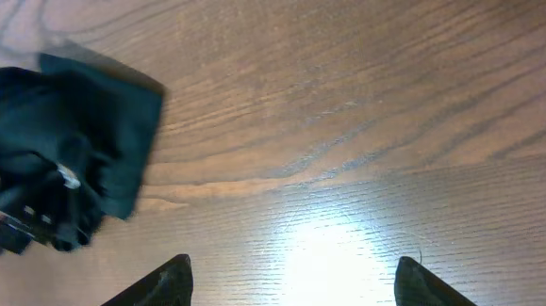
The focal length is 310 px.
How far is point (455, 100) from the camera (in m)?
0.224
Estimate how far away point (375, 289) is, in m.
0.270
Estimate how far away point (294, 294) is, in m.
0.301
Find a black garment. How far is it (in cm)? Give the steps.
Position in the image: (77, 117)
Endpoints: (38, 227), (85, 65)
Apparent size = sqrt((85 - 38)^2 + (227 - 65)^2) = 169 px
Physical size: about 18.6 cm
Distance = focal length * physical size / apparent size = 310 * 18.6 / 169 = 34.1 cm
